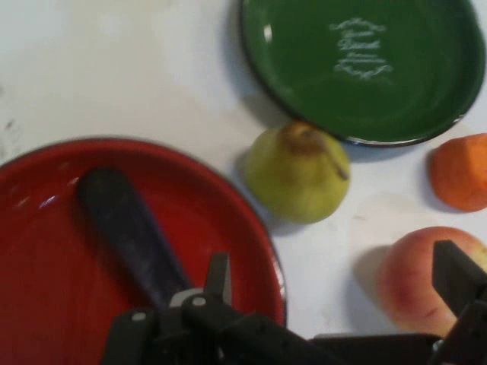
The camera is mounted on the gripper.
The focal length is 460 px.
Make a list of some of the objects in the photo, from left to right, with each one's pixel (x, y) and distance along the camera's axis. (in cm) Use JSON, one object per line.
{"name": "red plate", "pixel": [62, 289], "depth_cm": 32.8}
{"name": "green pear", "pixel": [297, 170], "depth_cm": 30.1}
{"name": "green plate", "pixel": [370, 72], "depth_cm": 42.2}
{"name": "red apple", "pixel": [406, 293], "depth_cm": 30.3}
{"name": "orange carrot", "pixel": [457, 168], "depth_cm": 36.5}

